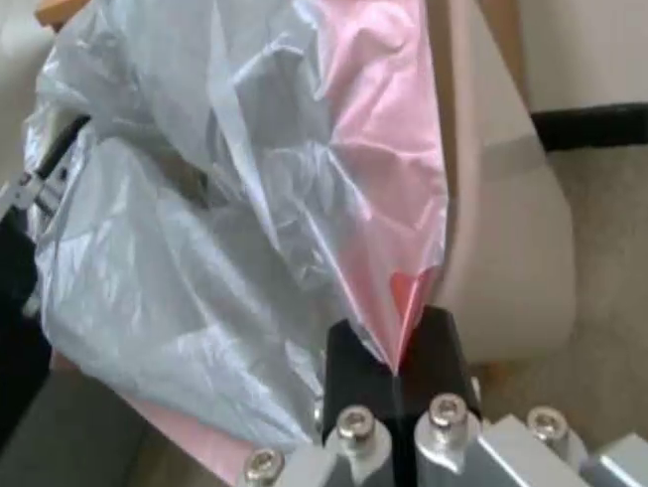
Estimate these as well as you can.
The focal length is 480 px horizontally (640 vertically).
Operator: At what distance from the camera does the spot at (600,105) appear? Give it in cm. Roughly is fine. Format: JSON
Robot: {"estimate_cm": 67}
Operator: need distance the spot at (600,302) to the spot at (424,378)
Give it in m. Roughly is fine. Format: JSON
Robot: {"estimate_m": 0.59}
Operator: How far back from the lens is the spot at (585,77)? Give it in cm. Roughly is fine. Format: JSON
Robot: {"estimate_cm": 65}
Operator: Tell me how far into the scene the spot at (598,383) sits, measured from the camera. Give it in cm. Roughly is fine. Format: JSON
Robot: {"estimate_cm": 55}
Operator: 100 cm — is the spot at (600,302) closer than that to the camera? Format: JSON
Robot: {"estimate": true}
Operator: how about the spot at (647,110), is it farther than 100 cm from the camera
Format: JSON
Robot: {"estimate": false}
